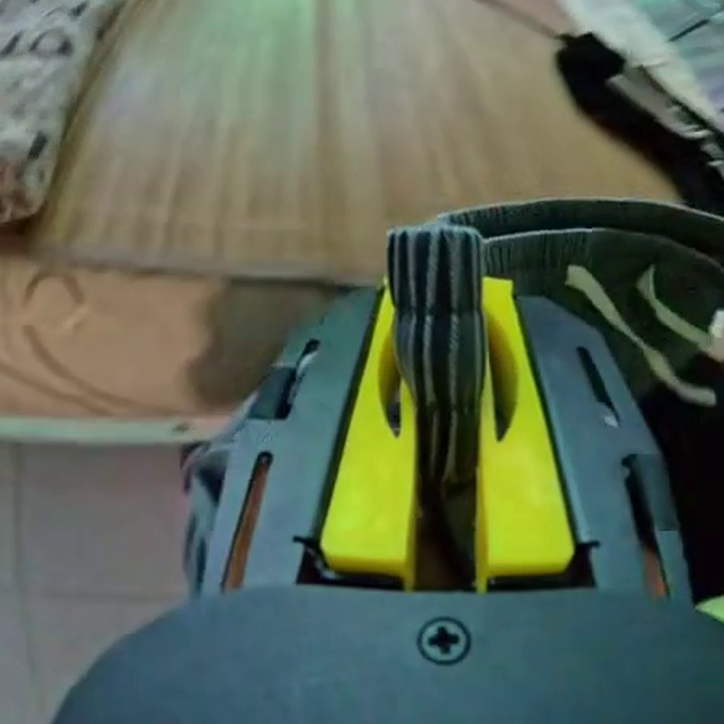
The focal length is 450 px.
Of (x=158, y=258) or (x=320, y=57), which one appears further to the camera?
(x=320, y=57)

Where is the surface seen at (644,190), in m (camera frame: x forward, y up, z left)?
(0.653, 0.294, -0.495)

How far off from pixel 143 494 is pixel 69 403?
1.673 ft

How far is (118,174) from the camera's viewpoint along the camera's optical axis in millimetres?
332

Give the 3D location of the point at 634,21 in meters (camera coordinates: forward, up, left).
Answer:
(1.103, 1.198, -0.939)

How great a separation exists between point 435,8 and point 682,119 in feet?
1.96

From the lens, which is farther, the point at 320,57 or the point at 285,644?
the point at 320,57

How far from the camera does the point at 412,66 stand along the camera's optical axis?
54.6cm

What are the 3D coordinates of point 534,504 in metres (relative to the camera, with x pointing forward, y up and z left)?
(0.070, -0.024, -0.027)

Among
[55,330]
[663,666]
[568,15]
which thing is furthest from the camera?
[568,15]

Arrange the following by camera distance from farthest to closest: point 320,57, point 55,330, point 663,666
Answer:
point 320,57 → point 55,330 → point 663,666

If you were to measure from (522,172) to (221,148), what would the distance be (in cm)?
37.4

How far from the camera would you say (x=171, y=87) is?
0.39 meters

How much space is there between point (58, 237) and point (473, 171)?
1.421ft

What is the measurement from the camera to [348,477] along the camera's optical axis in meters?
0.08

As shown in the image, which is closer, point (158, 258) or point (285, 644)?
point (285, 644)

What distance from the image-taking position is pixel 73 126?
332mm

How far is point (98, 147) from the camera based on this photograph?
334 millimetres

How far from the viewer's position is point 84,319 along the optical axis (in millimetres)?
317

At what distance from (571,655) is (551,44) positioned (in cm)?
114.4

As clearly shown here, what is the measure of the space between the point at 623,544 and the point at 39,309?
1.245ft

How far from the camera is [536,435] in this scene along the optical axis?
79 millimetres

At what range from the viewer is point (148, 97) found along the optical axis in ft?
1.22
